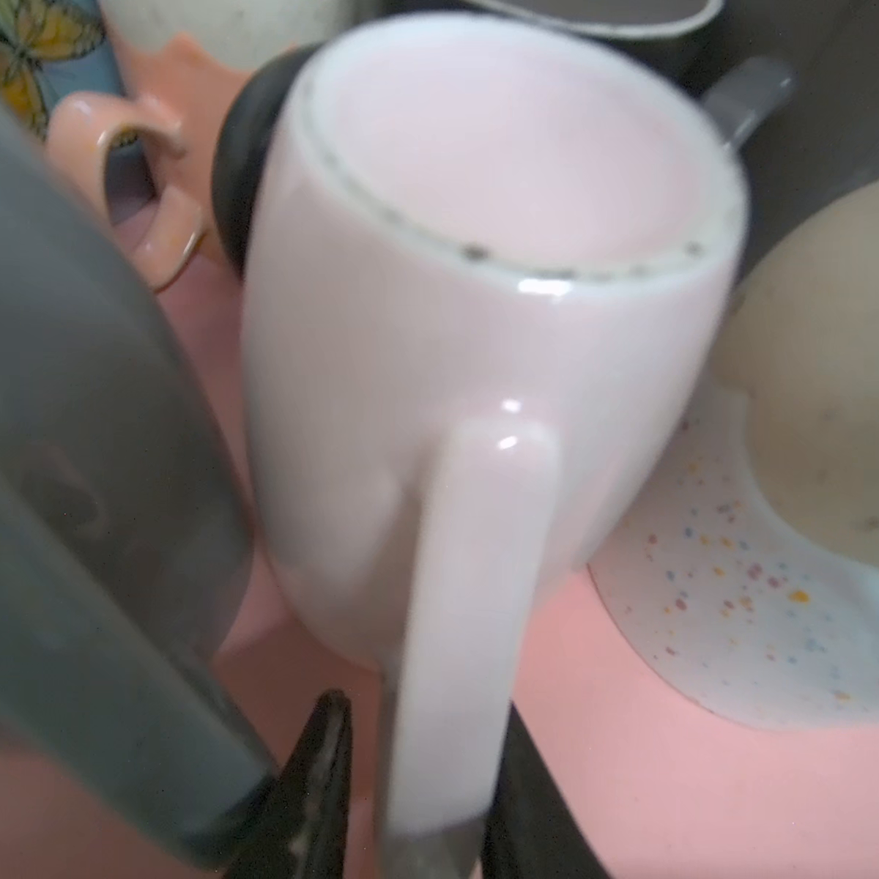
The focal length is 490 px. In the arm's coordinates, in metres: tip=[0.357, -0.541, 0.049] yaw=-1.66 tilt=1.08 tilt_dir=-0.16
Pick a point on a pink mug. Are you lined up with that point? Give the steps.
Pink mug: at (494, 248)
Going straight down, the gripper lands at: (408, 724)
Offset right in the picture: about -0.003 m
Offset up in the picture: about 0.026 m
Picture right, in the arm's axes = (cos(yaw), sin(yaw)) = (cos(-1.66), sin(-1.66)) = (-0.089, -0.996)
Picture up, in the arm's axes = (-sin(yaw), cos(yaw)) = (0.996, -0.089)
Move = offset right * picture right + offset up * picture up = -0.003 * (-0.089, -0.996) + 0.026 * (0.996, -0.089) = (0.026, 0.001) m
New position = tip + move = (0.357, -0.541) + (0.026, 0.001) = (0.383, -0.540) m
Distance to move = sqrt(0.026^2 + 0.001^2) = 0.026 m
Lined up (within 0.02 m)? 0.026 >= 0.02, so no
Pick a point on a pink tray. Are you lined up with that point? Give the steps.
Pink tray: at (699, 798)
Going straight down, the gripper lands at: (408, 724)
Offset right in the picture: about 0.072 m
Offset up in the picture: about -0.011 m
Picture right, in the arm's axes = (cos(yaw), sin(yaw)) = (cos(-1.66), sin(-1.66)) = (-0.089, -0.996)
Picture up, in the arm's axes = (-sin(yaw), cos(yaw)) = (0.996, -0.089)
Move = offset right * picture right + offset up * picture up = 0.072 * (-0.089, -0.996) + (-0.011) * (0.996, -0.089) = (-0.017, -0.071) m
New position = tip + move = (0.357, -0.541) + (-0.017, -0.071) = (0.340, -0.612) m
Distance to move = sqrt((-0.017)^2 + (-0.071)^2) = 0.073 m
Lined up (within 0.02 m)? 0.073 >= 0.02, so no
